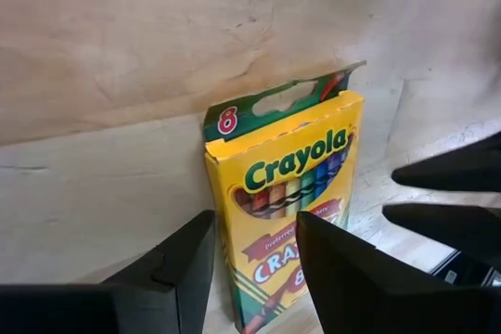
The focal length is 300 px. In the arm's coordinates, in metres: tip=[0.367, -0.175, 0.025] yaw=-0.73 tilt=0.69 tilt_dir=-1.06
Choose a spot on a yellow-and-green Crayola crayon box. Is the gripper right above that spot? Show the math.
Yellow-and-green Crayola crayon box: at (289, 186)
Going straight down, the gripper lands at: (254, 221)
Offset right in the picture ≈ 0.017 m
Offset up in the picture ≈ 0.008 m
Picture right, in the arm's axes = (cos(yaw), sin(yaw)) = (cos(-0.73), sin(-0.73)) = (0.745, -0.667)
Picture up, in the arm's axes = (-sin(yaw), cos(yaw)) = (0.667, 0.745)
Move = offset right · picture right + offset up · picture up = 0.017 · (0.745, -0.667) + 0.008 · (0.667, 0.745) = (0.018, -0.005) m
New position = tip + move = (0.367, -0.175) + (0.018, -0.005) = (0.385, -0.180) m
Distance to move = √(0.018² + (-0.005)²) = 0.019 m
Lined up (within 0.02 m)? 0.019 < 0.02, so yes
